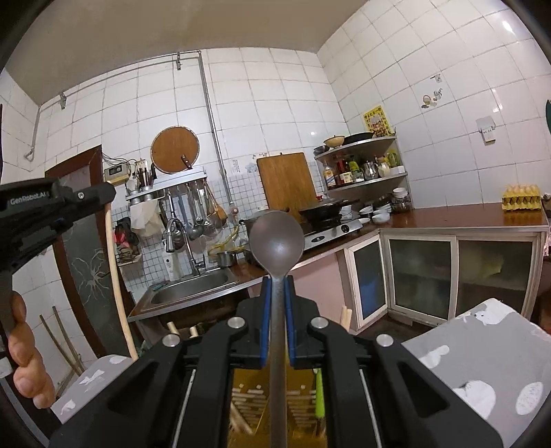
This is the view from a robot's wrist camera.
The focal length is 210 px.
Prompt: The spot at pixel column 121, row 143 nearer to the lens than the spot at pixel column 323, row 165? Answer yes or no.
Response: Yes.

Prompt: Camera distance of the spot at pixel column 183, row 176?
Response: ~1.34 m.

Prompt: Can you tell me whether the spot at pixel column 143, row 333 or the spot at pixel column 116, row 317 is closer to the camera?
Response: The spot at pixel column 143, row 333.

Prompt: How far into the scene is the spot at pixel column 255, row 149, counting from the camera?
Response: ~1.60 m.

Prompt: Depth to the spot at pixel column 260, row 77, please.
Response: ~1.63 m.

